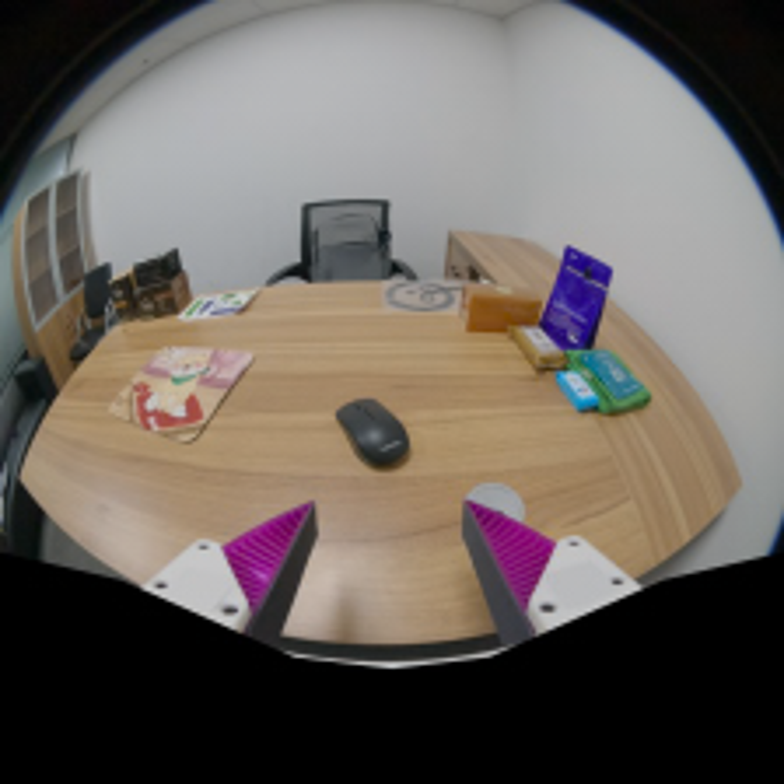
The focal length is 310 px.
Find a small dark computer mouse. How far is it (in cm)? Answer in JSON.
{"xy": [376, 435], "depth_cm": 33.6}
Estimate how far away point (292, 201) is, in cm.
147.7
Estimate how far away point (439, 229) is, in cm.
162.2
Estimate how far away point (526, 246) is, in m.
1.215
